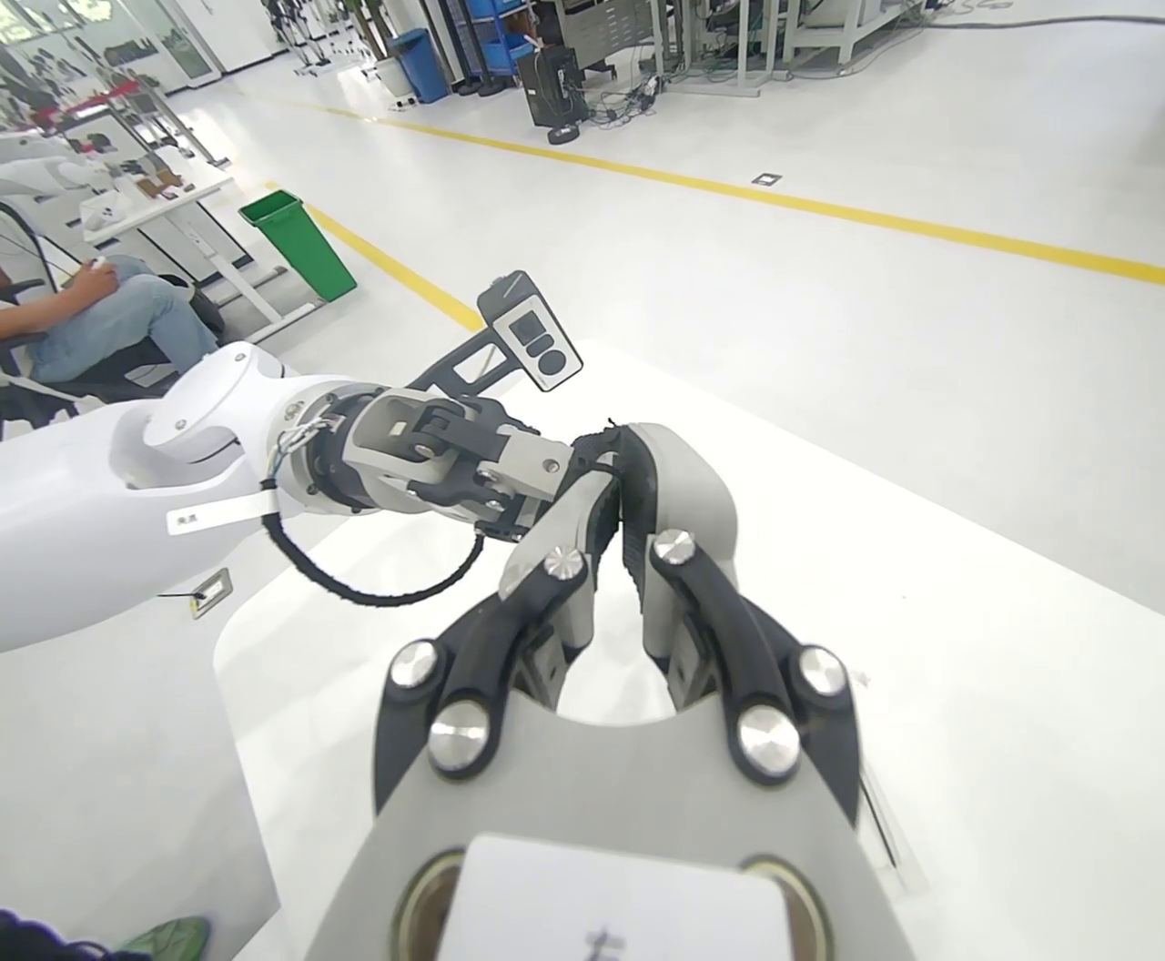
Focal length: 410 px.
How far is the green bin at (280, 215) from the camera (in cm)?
211.4
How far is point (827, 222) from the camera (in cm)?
185.9
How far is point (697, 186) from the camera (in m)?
2.321
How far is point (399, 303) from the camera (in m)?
2.196
